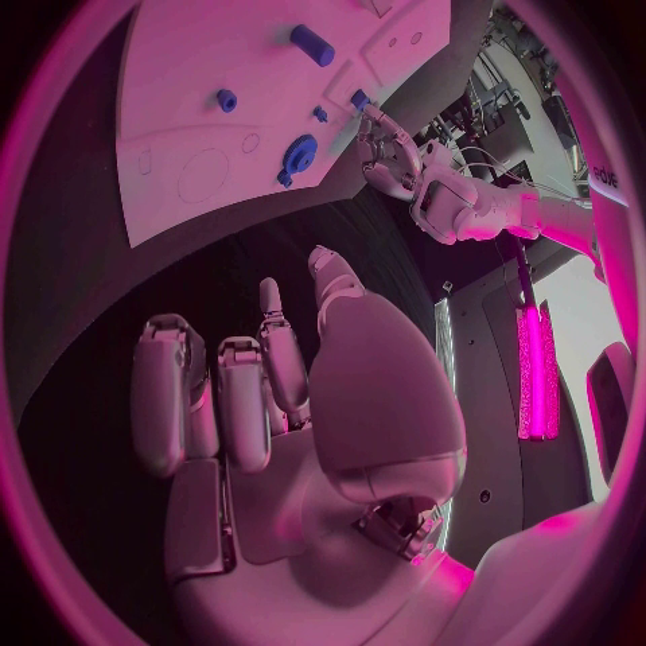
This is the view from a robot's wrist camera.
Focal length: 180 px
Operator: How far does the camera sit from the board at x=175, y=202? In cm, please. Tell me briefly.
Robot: Roughly 14.4 centimetres from the viewpoint.
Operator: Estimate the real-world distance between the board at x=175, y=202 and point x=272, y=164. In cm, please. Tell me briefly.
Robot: Around 14.3 centimetres, point to point.
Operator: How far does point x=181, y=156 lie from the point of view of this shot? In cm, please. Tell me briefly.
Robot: I'd estimate 10.9 centimetres.
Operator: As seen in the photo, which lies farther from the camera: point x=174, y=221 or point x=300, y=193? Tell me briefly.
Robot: Point x=300, y=193, it's more distant.
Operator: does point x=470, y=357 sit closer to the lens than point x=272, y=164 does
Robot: no
